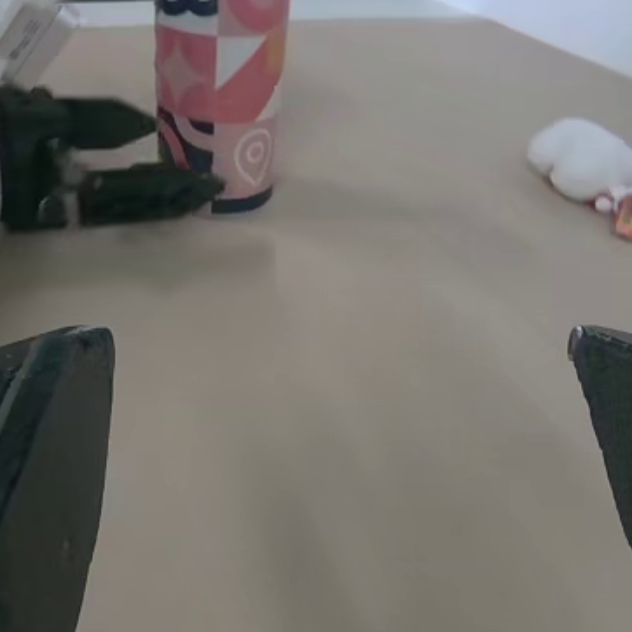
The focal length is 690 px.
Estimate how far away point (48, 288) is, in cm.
30.6
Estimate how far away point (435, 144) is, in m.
0.476
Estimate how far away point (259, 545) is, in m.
0.205
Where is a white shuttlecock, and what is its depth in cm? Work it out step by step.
Pixel: (583, 161)
Edge pixels: (558, 190), (610, 133)
Size in pixels = √((610 - 558)² + (190 - 133)²) = 77 px
Real size ≈ 4.6 cm
Distance = focal length × real size / size in pixels = 690 × 4.6 / 77 = 41.2 cm
